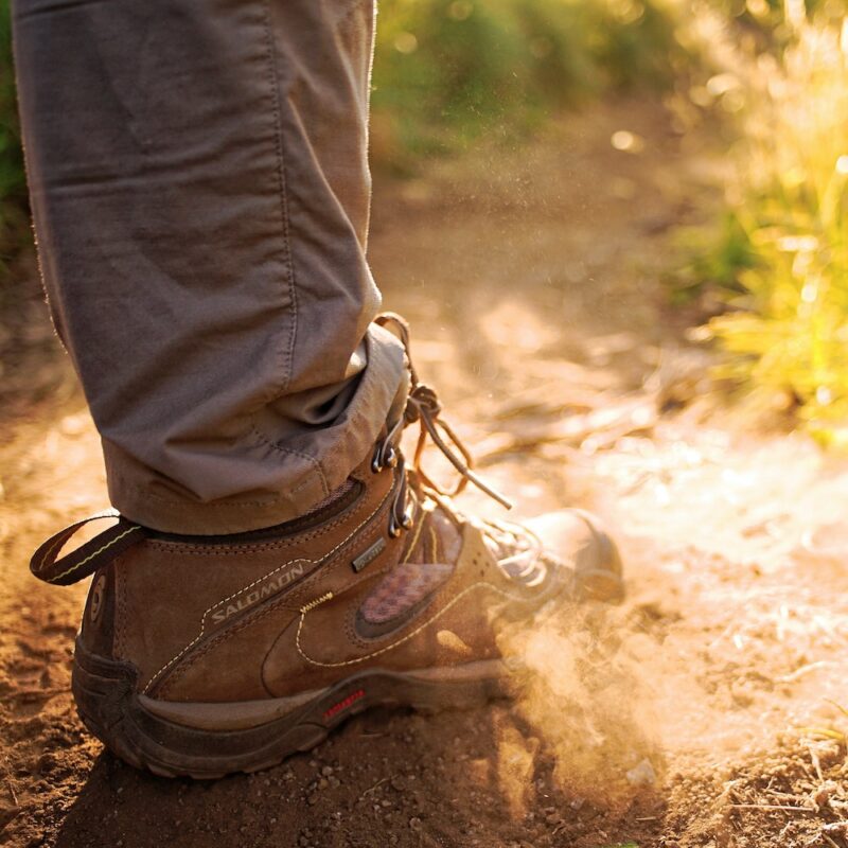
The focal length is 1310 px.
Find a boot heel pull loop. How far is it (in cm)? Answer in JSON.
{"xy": [84, 552], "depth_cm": 60.6}
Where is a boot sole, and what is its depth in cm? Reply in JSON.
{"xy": [262, 738], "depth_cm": 63.6}
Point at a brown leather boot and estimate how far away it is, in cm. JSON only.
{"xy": [312, 616], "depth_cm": 63.4}
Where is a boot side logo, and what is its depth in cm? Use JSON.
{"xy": [257, 593], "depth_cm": 61.3}
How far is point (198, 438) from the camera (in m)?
0.558
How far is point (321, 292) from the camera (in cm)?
56.1
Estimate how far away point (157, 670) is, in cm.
61.7
